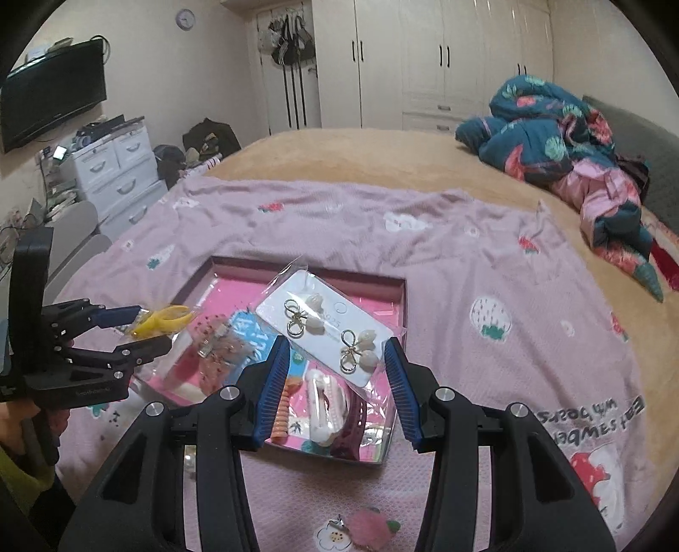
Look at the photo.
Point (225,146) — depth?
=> About 1855 mm.
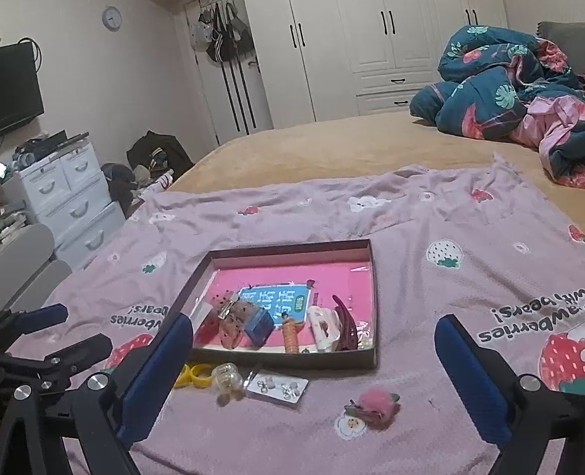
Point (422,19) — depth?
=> About 1986 mm.
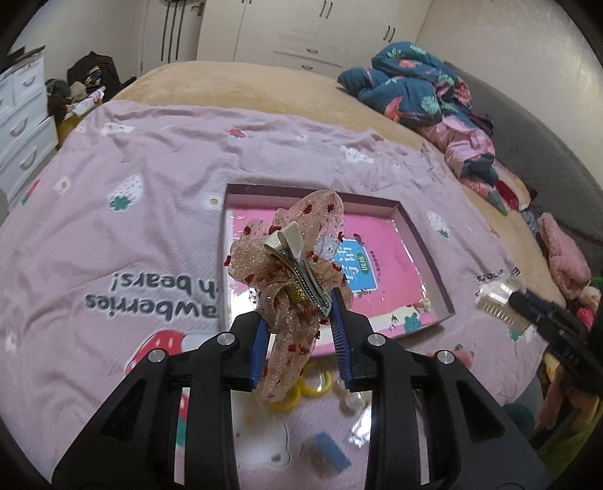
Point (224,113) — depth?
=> About 488 mm.
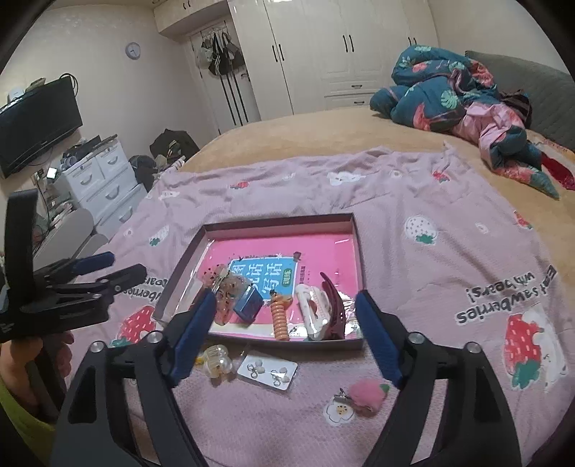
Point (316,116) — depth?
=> About 1301 mm.
